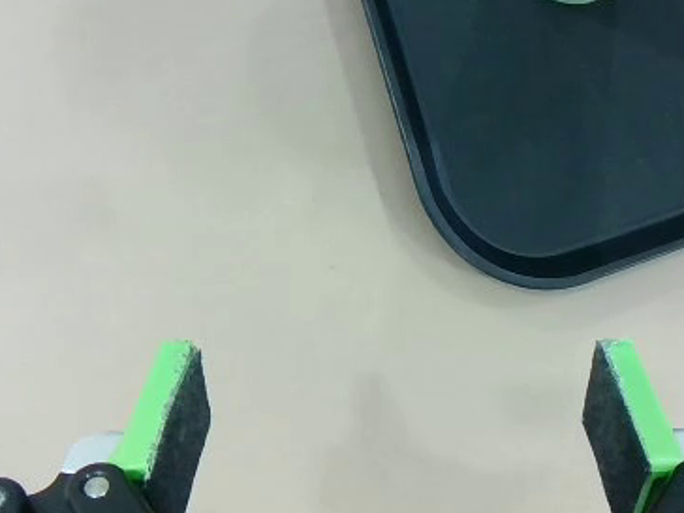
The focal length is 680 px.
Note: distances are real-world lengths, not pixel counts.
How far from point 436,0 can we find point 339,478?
0.214 meters

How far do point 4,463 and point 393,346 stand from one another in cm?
17.5

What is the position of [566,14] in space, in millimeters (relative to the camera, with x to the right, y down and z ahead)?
(107, -117, 300)

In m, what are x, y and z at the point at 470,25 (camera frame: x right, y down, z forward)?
(0.058, -0.105, 0.293)

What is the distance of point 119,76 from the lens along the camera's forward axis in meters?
0.274

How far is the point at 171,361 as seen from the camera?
0.128 meters

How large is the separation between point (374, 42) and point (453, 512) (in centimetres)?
20.6

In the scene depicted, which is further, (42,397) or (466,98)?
(466,98)

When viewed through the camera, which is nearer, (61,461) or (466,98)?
(61,461)

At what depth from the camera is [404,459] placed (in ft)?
0.918

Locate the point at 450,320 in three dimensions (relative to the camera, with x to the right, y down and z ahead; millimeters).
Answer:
(46, 27, 286)

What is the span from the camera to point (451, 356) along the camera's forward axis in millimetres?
286

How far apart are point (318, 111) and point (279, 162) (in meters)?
0.028

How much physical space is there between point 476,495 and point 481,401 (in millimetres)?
43

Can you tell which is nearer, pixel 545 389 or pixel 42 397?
pixel 42 397

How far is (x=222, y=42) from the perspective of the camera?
0.281 meters

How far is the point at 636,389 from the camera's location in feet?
0.368

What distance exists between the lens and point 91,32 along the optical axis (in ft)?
0.897

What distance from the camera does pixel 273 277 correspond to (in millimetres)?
278

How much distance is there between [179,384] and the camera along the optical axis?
12.1 centimetres

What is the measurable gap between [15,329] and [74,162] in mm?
74
